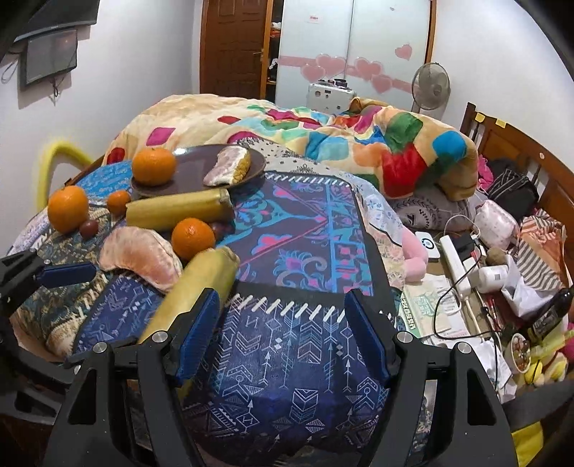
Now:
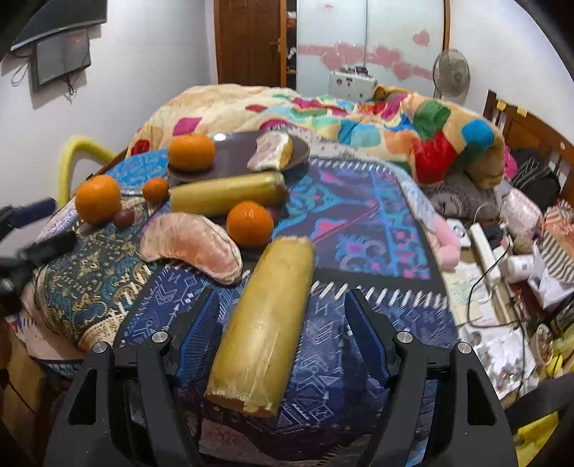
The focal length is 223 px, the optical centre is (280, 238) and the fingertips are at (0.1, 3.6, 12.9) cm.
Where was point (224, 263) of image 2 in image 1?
[166, 275]
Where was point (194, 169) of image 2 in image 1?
[154, 183]
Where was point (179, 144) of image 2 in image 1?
[141, 159]
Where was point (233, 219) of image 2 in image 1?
[176, 234]
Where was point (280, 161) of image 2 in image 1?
[234, 176]
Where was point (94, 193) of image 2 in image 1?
[64, 203]
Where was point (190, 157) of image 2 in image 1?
[150, 172]
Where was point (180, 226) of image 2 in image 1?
[131, 239]
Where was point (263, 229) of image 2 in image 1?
[203, 244]
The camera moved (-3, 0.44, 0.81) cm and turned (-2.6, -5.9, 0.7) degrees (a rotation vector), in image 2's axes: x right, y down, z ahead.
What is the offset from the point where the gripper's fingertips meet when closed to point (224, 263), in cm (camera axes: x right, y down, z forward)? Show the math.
Same point in image 1: (166, 275)
Lens distortion: too large to triangulate
Estimated depth ≈ 14.7 cm
Right of the camera = (x - centre x) × depth / focal length = (224 - 280) × 14.7 / 223 = -3.7 cm
Down from the camera = (y - centre y) × depth / focal length = (263 - 238) × 14.7 / 223 = 1.6 cm
Offset = (right, down, depth) - fingertips = (-3.7, 1.6, 14.7) - (0.1, 3.6, 12.9) = (-3.8, -2.0, 1.8) cm
Between the fingers? no
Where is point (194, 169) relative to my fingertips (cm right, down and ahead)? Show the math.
Same point in image 1: (154, 183)
Lens distortion: too large to triangulate
Estimated depth ≈ 25.1 cm
Right of the camera ≈ -10.6 cm
Down from the camera ≈ -8.6 cm
Offset = (right, down, depth) - fingertips = (-10.6, -8.6, 25.1) - (0.1, 3.6, 12.9) = (-10.7, -12.2, 12.2) cm
Between the fingers? no
